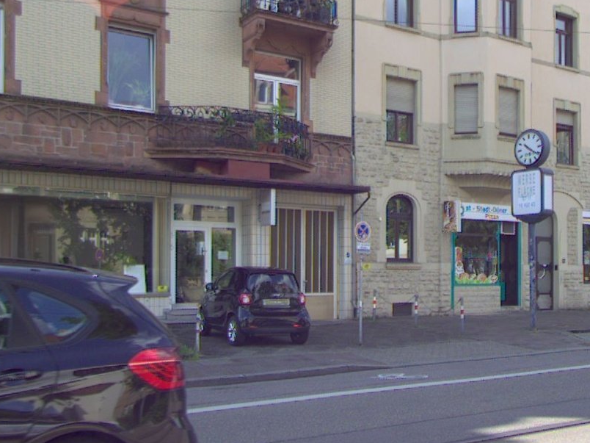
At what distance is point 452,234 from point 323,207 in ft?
27.8

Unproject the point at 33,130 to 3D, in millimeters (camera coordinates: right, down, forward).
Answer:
(-5837, -1955, 16868)

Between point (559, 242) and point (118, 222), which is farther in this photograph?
point (559, 242)

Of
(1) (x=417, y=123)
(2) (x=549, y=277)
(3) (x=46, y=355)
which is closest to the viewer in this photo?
(3) (x=46, y=355)

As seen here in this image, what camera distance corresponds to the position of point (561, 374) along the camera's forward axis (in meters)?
10.5

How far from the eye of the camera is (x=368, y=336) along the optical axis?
15.5 meters

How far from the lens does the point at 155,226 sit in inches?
719

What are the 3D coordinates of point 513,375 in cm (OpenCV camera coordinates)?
(326, 219, 1047)

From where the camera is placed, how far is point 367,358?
500 inches

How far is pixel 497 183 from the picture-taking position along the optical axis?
76.7 feet

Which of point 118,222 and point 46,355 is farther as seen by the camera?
point 118,222

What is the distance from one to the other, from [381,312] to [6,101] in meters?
11.2

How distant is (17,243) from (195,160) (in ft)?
14.8

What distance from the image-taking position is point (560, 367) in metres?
11.1

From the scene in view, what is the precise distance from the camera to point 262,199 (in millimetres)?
19172

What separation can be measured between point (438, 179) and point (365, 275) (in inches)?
158

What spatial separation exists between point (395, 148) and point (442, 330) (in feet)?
23.2

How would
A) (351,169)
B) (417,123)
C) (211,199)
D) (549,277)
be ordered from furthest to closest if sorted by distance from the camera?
(549,277), (417,123), (351,169), (211,199)

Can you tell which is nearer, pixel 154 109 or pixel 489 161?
pixel 154 109

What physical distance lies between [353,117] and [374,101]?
0.96 m

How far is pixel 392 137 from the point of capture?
21845mm

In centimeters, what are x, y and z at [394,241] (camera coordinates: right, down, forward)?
(369, 71, 2634)

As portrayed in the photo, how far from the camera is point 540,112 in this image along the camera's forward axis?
25.4 metres
